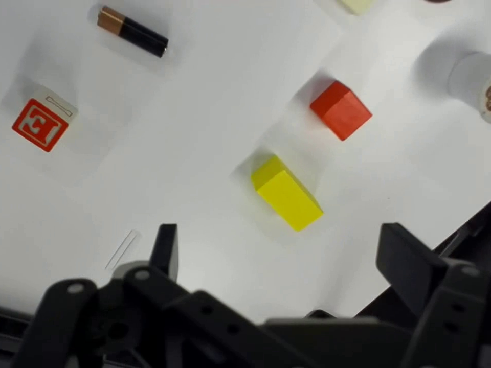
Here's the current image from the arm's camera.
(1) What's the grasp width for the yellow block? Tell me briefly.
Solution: About 1.2in.
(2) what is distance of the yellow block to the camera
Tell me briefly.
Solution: 12.3in.
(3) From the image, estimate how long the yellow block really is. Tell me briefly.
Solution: It comes to about 2.6in.
